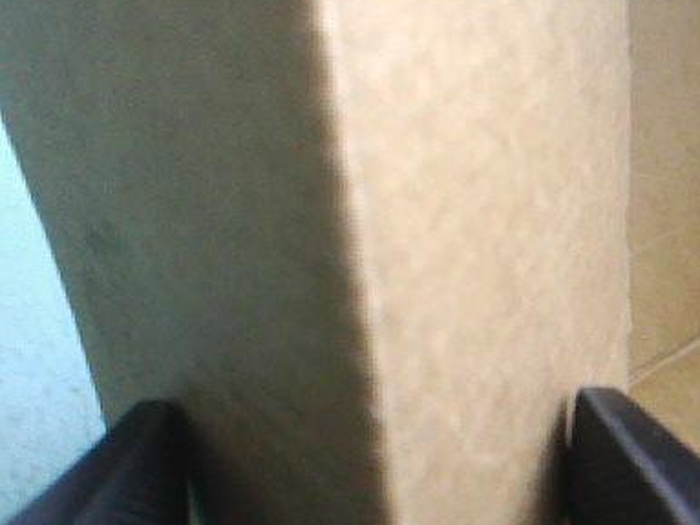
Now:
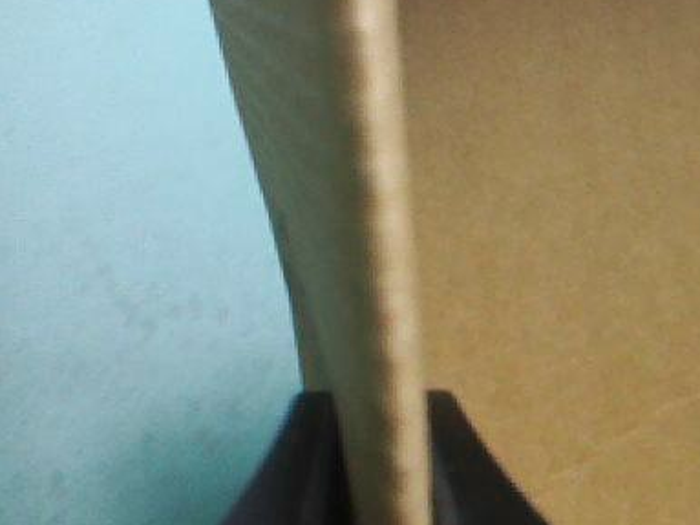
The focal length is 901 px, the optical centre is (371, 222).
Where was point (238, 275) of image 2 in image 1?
out of view
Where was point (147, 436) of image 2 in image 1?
out of view
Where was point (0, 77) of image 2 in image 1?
out of view
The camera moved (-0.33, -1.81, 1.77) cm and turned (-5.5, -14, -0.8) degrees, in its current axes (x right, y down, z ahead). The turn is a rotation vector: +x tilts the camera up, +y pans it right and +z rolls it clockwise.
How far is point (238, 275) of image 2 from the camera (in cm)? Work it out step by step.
Match in image 1: out of view, so can't triangulate
Depth by eye ≈ 36.8 cm
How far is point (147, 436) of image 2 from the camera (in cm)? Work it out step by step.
Match in image 1: out of view, so can't triangulate
Depth by eye ≈ 32.8 cm
